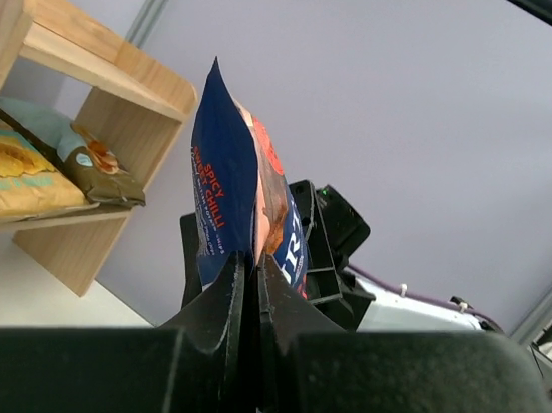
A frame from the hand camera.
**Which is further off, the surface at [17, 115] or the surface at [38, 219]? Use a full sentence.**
Between the surface at [17, 115] and the surface at [38, 219], the greater distance from the camera belongs to the surface at [17, 115].

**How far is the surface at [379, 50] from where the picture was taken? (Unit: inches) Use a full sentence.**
In camera coordinates, the surface at [379, 50] has a depth of 32 in.

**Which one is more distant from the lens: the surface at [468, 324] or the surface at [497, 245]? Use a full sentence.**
Comparing how far the surface at [468, 324] and the surface at [497, 245] are from the camera, the farther is the surface at [497, 245].

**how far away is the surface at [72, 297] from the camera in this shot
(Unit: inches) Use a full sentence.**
Seen from the camera, the surface at [72, 297] lies at a depth of 30 in.

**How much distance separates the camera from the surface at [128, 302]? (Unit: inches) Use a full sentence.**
The estimated depth of the surface at [128, 302] from the camera is 36 in.

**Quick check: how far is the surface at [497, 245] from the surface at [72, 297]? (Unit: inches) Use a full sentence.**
distance from the surface at [497, 245] to the surface at [72, 297] is roughly 34 in

